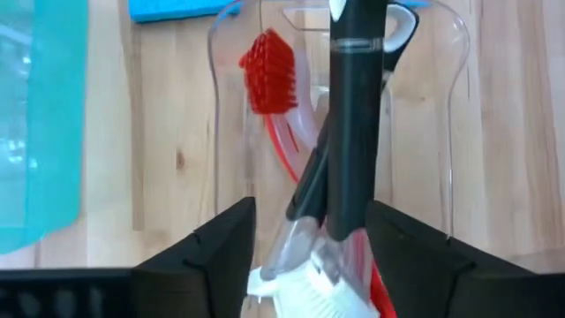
**Question:** Which object, the bright-blue sponge or the red brush at (267, 61), has more distance to the camera?
**Answer:** the bright-blue sponge

**Question:** Measure longest side of the red brush at (267, 61).
**Answer:** 65 millimetres

**Question:** Would the red brush at (267, 61) go between two walls 20 millimetres apart? Answer yes or no.
**Answer:** no

